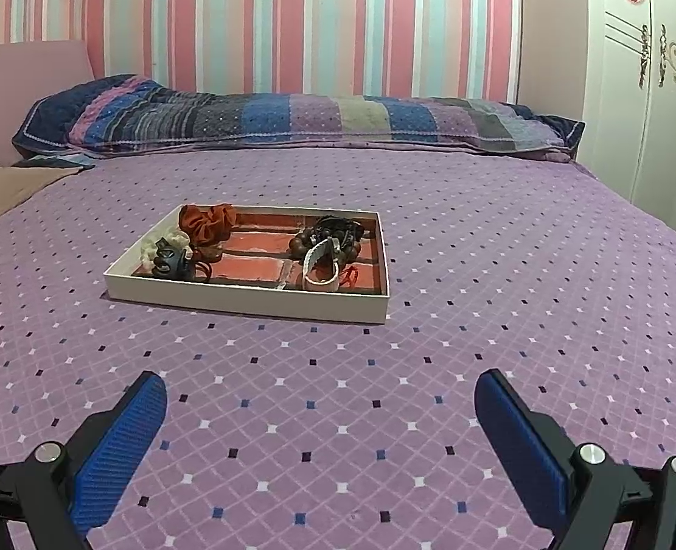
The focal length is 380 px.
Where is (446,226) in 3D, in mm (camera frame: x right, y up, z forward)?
(187, 81, 623)

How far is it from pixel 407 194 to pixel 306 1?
132.3 cm

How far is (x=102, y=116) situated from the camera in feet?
3.667

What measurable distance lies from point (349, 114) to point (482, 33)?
103.0 centimetres

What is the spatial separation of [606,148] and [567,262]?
44.69 inches

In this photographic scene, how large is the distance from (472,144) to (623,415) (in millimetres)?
1114

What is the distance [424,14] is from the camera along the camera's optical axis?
4.786 feet

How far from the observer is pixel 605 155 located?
1221mm

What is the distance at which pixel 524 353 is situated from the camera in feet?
1.132

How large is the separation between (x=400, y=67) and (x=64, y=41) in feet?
5.501

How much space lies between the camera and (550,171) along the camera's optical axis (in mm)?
1089

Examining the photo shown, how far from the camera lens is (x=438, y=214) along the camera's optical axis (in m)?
0.669

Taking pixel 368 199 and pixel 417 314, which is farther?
pixel 368 199

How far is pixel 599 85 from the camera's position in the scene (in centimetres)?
108.2

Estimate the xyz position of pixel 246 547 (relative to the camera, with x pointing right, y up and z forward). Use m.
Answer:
(-0.052, -0.164, 0.179)

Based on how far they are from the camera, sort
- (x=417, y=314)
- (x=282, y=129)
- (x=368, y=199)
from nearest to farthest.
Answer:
1. (x=417, y=314)
2. (x=368, y=199)
3. (x=282, y=129)

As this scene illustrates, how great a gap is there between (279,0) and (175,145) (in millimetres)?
953

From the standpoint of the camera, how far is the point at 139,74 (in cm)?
151.8

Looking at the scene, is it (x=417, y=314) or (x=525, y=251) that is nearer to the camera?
(x=417, y=314)

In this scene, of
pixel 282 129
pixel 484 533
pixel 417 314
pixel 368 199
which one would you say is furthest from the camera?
pixel 282 129

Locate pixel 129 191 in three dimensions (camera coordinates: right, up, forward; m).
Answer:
(-0.464, 0.186, 0.734)

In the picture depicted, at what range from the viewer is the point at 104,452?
0.069m

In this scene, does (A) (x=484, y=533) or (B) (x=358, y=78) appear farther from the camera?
(B) (x=358, y=78)
